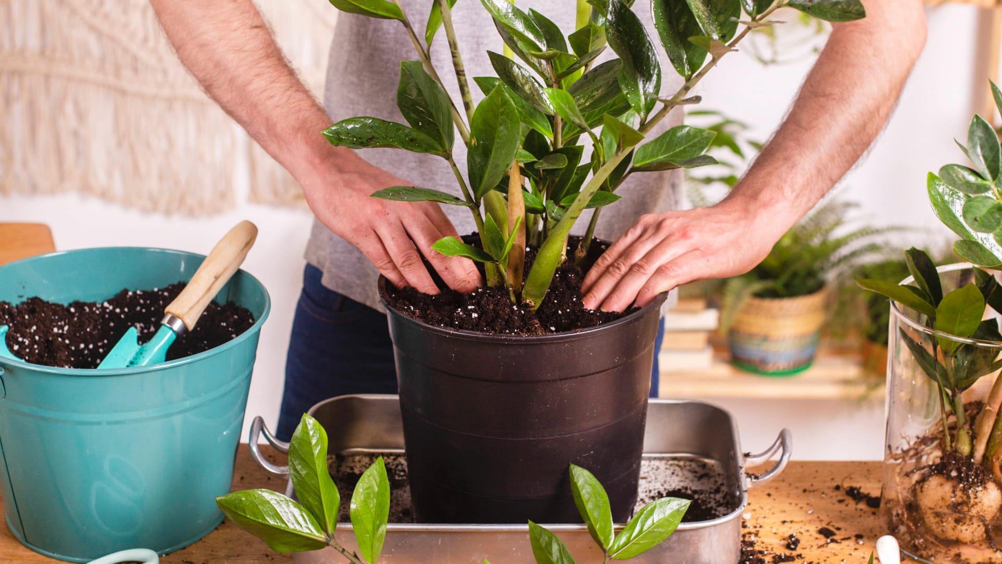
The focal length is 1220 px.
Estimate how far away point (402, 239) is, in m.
1.029
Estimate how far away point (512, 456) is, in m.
0.972
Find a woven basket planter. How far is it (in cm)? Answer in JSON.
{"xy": [777, 333], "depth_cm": 217.6}
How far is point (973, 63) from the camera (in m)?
2.283
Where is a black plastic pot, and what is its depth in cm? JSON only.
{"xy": [521, 418], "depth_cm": 95.8}
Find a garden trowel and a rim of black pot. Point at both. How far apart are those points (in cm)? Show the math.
Garden trowel: pixel (185, 303), depth ≈ 106.3 cm
Rim of black pot: pixel (517, 337), depth ≈ 92.4 cm
Difference in the image plane ≈ 28.9 cm
Depth difference = 106.3 - 92.4 = 13.9 cm
Straight-line distance = sqrt(difference in the image plane^2 + depth difference^2) = sqrt(28.9^2 + 13.9^2) = 32.1 cm
